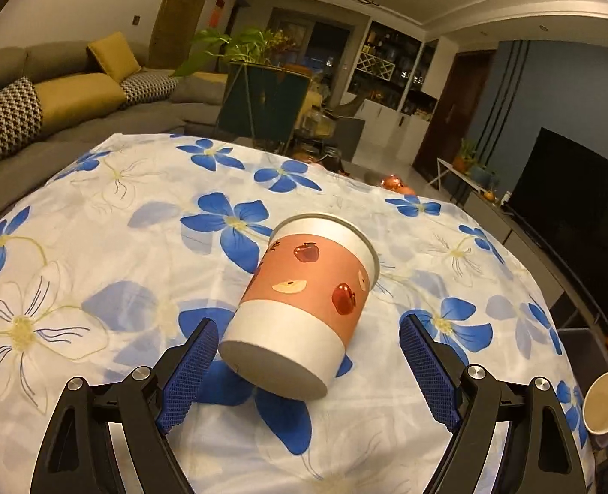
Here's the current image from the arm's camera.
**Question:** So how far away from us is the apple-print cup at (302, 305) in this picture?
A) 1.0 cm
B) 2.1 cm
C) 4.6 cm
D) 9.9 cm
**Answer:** D)

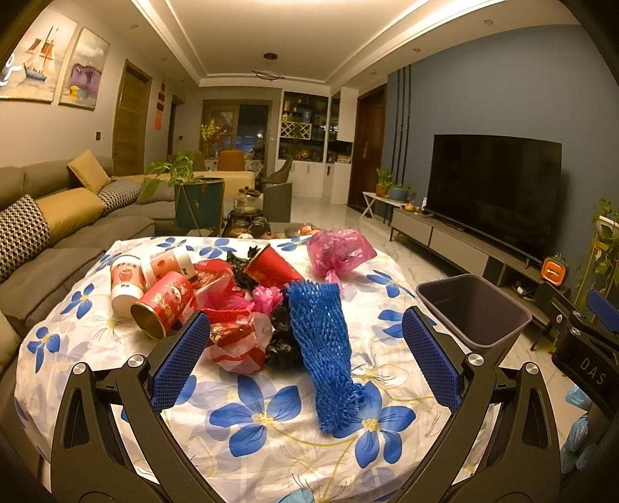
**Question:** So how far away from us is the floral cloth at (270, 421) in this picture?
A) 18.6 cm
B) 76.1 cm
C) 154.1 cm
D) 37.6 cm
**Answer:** A)

